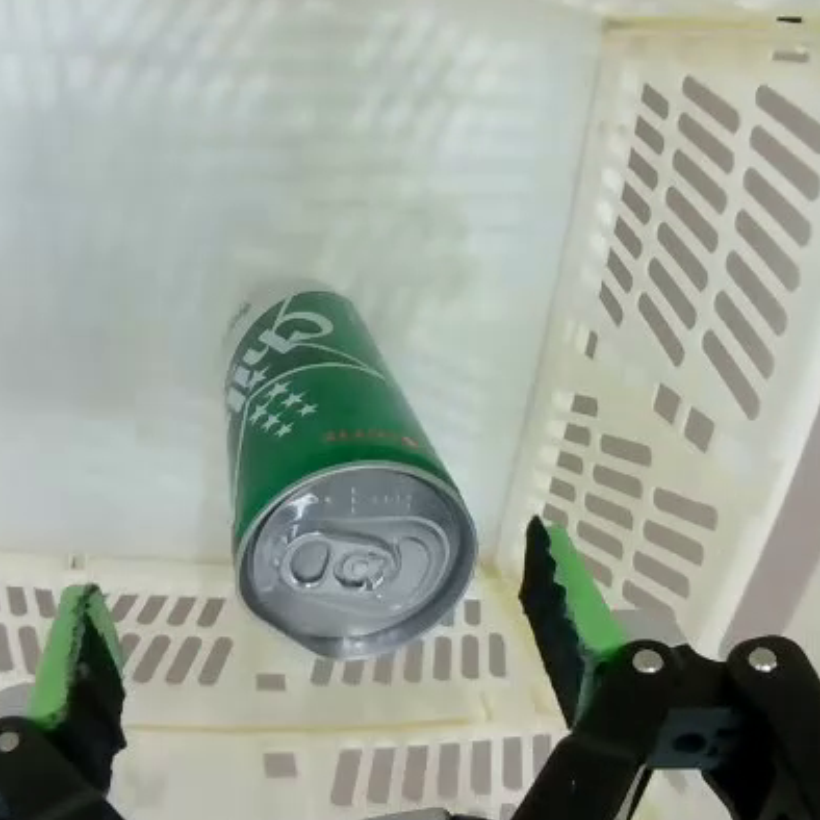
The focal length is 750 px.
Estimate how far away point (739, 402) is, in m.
0.179
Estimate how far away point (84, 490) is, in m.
0.283
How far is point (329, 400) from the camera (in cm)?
17.2
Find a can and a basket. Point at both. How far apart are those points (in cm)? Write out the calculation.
Can: at (356, 542), depth: about 15.5 cm
Basket: at (629, 134), depth: about 23.7 cm
Gap across the image: about 15.1 cm
Depth gap = 23.7 - 15.5 = 8.2 cm
Total distance = sqrt(gap across the image^2 + depth gap^2) = sqrt(15.1^2 + 8.2^2) = 17.2 cm
